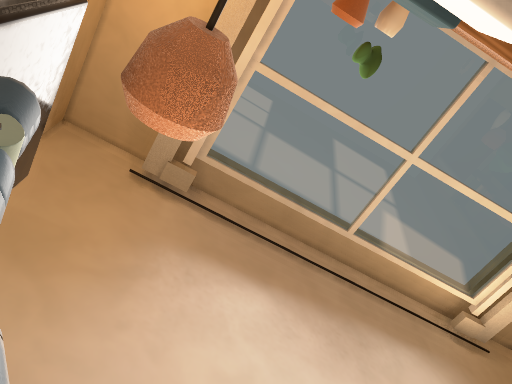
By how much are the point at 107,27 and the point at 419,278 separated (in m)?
3.46

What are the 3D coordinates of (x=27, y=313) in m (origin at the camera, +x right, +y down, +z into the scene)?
(-1.088, 0.579, 2.063)

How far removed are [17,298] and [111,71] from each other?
1.89m

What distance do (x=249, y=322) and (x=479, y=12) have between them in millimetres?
2669

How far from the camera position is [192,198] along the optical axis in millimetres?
3601

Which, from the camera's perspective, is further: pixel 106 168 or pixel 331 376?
pixel 106 168

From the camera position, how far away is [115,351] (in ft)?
7.04

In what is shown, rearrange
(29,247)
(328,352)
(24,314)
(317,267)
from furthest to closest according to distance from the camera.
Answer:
(317,267) > (328,352) > (29,247) > (24,314)

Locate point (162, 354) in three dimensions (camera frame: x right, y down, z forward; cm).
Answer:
(-49.1, 85.3, 227.4)

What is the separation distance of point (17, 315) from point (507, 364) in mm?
4318

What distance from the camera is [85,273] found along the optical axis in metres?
2.42

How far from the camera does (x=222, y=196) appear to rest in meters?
3.79

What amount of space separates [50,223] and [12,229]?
219 mm

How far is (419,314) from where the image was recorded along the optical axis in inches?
160.39

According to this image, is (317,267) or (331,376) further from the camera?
(317,267)

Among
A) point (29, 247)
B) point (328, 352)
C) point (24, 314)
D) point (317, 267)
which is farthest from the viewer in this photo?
point (317, 267)

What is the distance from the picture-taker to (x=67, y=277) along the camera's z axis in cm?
234.1

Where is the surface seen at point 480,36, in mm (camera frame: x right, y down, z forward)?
(1237, -857, 2385)

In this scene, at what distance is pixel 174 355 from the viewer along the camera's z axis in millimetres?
2307

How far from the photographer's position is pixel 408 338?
3646 mm

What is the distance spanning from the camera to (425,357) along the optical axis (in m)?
3.55

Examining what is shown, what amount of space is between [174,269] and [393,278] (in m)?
2.28

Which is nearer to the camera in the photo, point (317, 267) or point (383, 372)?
point (383, 372)
